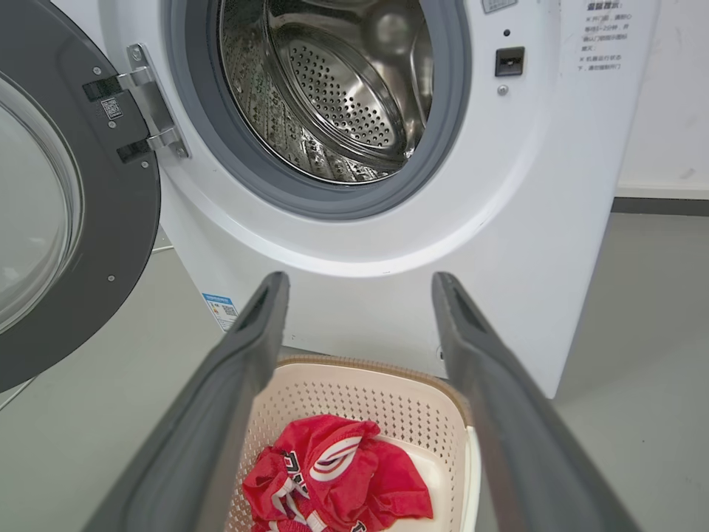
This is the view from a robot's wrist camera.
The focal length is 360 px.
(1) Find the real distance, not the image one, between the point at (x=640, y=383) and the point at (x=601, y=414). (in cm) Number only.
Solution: 9.2
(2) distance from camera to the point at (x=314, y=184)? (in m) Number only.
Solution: 0.501
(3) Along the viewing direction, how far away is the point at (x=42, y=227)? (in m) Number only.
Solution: 0.383
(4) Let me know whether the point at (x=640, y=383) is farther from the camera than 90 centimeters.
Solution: No.
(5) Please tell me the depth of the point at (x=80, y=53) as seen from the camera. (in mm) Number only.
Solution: 371
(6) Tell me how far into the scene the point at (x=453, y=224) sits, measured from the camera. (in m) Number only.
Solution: 0.418
